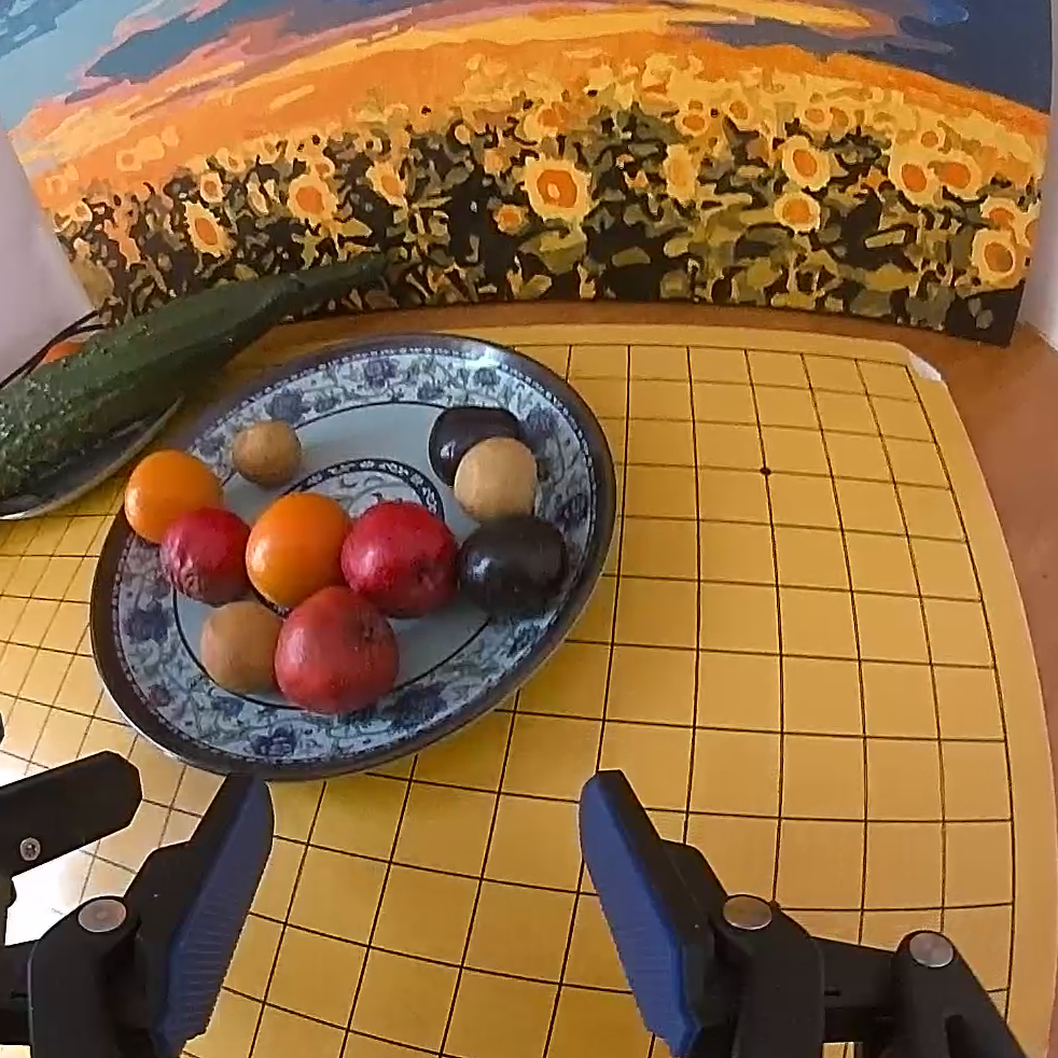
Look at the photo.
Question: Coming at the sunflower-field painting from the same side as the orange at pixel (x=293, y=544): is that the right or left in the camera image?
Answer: Left.

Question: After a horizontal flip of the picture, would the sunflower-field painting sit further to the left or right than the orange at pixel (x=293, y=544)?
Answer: Left.

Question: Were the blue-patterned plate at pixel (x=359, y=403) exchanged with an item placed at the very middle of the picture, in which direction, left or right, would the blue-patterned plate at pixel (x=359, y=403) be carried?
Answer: Right.

